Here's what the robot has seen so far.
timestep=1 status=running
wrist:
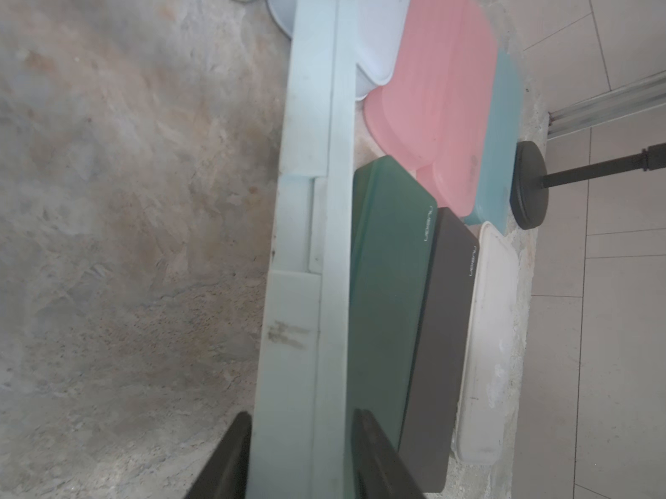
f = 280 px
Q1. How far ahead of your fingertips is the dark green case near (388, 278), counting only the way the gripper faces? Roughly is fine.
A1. ~10 centimeters

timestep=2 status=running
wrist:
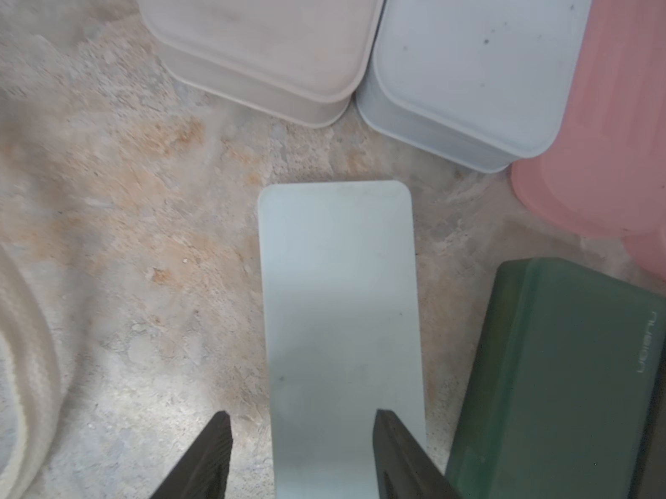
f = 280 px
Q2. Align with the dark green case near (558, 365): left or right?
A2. right

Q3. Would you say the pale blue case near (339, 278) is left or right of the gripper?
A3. right

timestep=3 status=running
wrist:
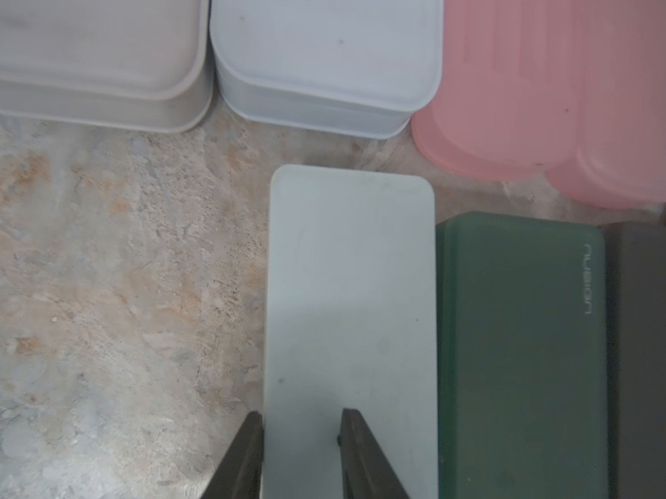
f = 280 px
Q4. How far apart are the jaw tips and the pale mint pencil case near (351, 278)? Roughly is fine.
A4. ~5 centimeters

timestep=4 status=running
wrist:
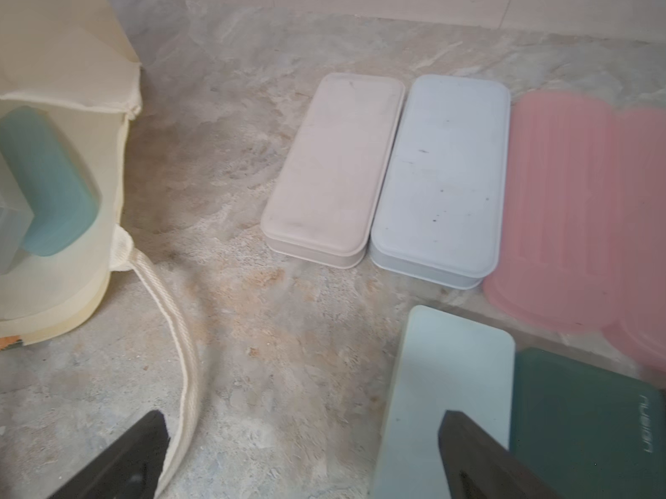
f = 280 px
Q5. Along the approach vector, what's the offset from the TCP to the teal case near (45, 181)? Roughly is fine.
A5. ~20 centimeters

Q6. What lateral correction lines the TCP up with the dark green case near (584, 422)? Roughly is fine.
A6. right 16 centimeters

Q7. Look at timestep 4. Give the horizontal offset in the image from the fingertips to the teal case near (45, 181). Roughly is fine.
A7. left 24 centimeters

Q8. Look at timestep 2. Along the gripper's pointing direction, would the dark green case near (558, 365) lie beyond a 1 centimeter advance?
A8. yes

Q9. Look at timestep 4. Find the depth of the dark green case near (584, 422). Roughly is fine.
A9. ~16 centimeters

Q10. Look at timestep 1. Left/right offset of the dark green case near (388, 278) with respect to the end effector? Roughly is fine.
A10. right 5 centimeters

